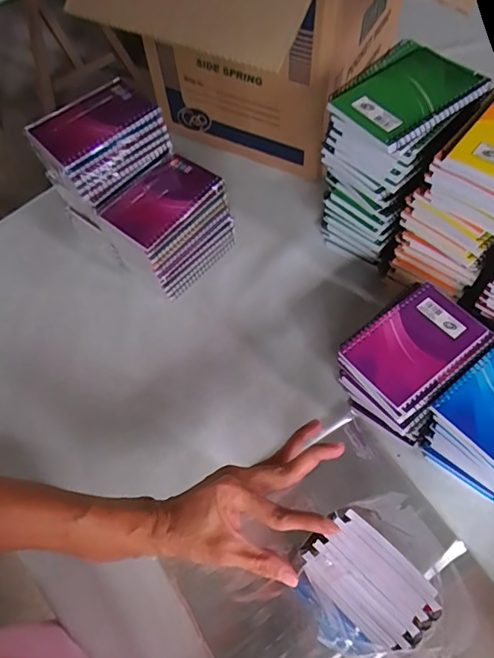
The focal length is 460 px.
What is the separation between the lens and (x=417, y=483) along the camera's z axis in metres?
0.483

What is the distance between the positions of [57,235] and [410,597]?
2.089ft

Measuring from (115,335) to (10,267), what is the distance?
0.252 metres

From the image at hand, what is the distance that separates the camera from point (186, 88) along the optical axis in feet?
2.359

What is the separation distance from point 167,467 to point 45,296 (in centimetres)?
31.4

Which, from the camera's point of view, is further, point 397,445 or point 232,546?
point 397,445

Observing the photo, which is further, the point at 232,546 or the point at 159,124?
the point at 159,124

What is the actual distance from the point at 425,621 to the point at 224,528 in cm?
15.2

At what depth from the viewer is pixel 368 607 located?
1.028ft

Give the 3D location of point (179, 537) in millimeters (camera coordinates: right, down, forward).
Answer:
(-51, 157, 343)

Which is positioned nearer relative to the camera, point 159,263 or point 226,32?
point 159,263

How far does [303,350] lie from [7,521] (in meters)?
0.363

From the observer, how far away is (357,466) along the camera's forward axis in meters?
0.496

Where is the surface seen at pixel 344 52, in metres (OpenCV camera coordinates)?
(0.123, -0.347, 0.596)

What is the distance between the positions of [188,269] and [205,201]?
0.095 meters

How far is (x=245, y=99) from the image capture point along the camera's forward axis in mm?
691

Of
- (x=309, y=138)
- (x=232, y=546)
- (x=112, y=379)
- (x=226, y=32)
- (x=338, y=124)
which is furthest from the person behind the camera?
(x=226, y=32)

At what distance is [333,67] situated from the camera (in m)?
0.596

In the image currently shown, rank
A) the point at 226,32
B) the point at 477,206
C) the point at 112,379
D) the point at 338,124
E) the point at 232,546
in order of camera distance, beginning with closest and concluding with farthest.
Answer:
the point at 232,546 < the point at 477,206 < the point at 338,124 < the point at 112,379 < the point at 226,32

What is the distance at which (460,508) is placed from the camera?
467mm

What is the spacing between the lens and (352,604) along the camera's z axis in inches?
12.45

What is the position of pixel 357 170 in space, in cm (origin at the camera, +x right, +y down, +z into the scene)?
(12.4, -17.8, 52.8)

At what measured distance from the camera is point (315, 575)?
32.8 centimetres
